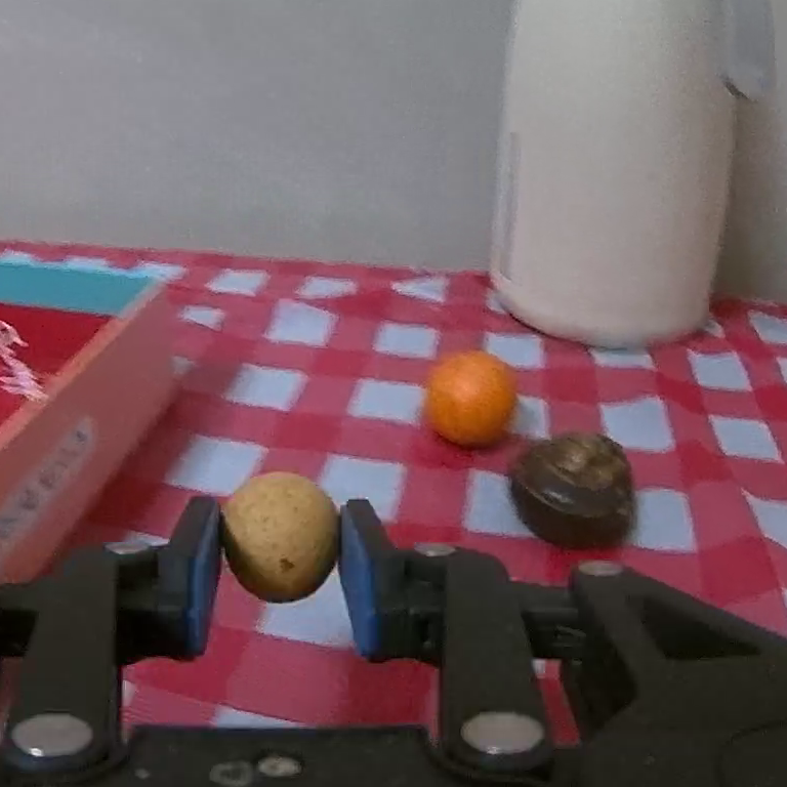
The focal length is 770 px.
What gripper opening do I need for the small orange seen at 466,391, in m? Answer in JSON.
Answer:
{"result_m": 0.036}
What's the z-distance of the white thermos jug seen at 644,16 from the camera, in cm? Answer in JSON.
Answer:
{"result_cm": 29.9}
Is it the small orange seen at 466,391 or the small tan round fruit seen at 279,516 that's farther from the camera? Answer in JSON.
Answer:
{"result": "small orange"}
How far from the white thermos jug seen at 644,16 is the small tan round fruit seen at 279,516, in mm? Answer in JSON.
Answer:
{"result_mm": 298}
